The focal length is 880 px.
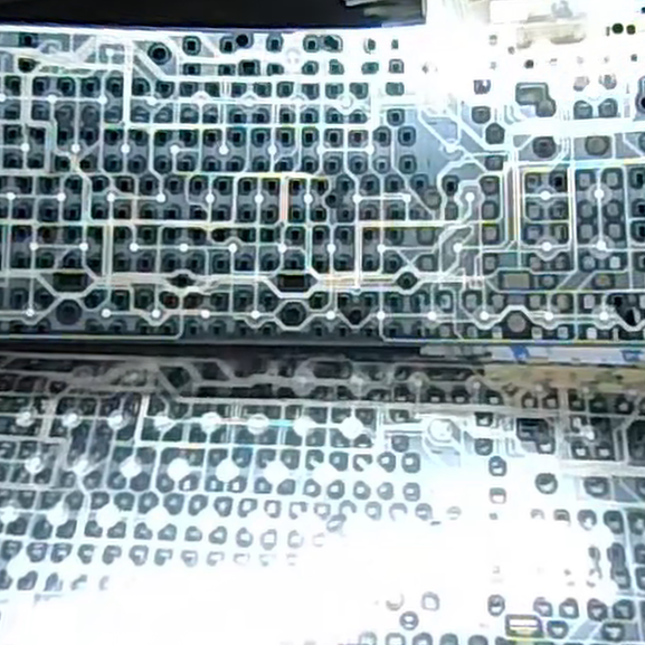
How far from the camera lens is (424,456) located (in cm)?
35.3

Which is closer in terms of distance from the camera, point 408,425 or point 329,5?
point 408,425

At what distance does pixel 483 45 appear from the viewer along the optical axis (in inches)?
12.74

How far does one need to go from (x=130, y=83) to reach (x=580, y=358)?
0.705 feet

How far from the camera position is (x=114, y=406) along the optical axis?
37.6 centimetres

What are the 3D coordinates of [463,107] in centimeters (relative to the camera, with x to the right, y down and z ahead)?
(5.4, -8.2, 32.4)

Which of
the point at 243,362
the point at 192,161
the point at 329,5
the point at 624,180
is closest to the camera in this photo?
the point at 624,180

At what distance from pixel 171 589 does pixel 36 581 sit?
0.166 feet

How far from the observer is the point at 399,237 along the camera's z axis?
32.8cm

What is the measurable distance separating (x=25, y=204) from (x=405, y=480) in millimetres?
181

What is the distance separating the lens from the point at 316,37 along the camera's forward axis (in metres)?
0.333

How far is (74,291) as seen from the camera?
0.342m

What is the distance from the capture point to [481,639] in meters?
0.322

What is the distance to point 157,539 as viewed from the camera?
34.8 centimetres

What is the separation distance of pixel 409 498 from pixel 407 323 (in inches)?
2.69

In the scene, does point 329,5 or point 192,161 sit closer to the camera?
point 192,161

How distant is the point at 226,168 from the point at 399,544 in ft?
0.509

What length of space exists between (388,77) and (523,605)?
0.199 metres

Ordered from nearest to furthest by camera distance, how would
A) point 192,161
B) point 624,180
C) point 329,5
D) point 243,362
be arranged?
point 624,180 < point 192,161 < point 243,362 < point 329,5

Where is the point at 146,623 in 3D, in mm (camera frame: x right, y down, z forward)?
(-61, 103, 332)

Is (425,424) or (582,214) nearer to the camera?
(582,214)

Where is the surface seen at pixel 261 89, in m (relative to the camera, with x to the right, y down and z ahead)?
(-0.024, -0.092, 0.336)

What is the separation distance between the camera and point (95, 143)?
339 mm
